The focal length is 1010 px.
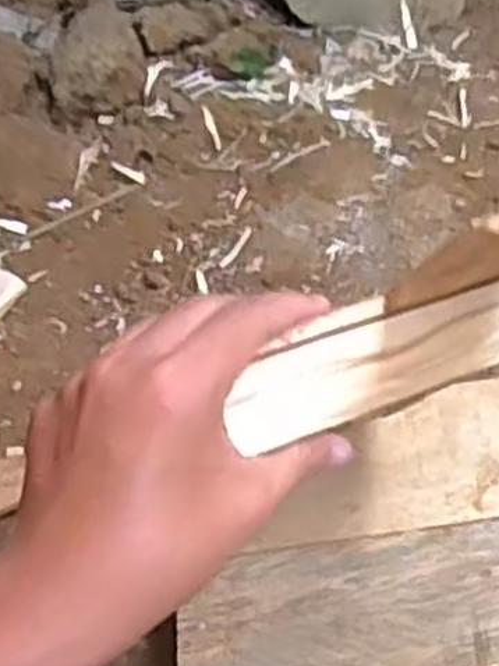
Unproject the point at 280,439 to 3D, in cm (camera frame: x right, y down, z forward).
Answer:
(1.2, 4.1, 38.4)

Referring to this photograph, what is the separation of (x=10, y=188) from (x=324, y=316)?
0.560 metres

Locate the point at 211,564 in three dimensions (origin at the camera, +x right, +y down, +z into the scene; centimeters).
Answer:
(-1.4, 8.1, 35.0)

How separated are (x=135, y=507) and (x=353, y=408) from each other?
0.100 meters

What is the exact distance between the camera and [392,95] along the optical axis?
0.901 meters

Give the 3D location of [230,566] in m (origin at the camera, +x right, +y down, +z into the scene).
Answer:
(-0.011, 0.134, 0.571)

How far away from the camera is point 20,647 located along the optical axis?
0.326 metres

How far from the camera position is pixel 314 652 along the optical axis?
0.539m

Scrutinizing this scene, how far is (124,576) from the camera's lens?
13.27 inches

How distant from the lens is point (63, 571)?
1.111ft

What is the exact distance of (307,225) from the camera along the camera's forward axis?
77.2 cm

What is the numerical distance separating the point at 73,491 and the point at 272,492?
7.3 centimetres

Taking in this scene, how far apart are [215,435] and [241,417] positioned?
0.110ft

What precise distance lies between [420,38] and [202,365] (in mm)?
692

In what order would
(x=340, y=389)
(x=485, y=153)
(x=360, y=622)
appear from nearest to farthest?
(x=340, y=389), (x=360, y=622), (x=485, y=153)

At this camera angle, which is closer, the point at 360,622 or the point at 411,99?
the point at 360,622

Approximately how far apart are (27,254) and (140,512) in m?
0.562

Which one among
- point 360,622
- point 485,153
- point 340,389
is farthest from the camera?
point 485,153

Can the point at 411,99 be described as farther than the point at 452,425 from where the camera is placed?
Yes

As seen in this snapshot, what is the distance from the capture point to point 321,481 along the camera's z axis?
590 mm

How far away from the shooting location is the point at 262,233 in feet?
2.576

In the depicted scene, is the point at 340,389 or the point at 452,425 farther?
the point at 452,425

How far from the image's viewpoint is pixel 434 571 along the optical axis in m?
0.553
